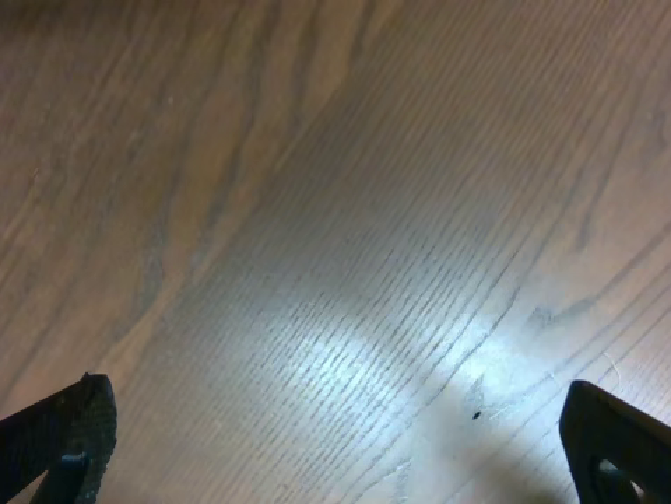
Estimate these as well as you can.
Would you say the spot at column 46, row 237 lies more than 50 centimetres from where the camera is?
No.
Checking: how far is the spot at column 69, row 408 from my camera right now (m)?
0.080
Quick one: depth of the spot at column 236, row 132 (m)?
0.226
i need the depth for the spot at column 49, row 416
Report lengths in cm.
7.5
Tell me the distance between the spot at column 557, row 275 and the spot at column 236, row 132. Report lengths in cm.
20.9
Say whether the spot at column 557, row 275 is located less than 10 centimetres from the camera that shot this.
No.
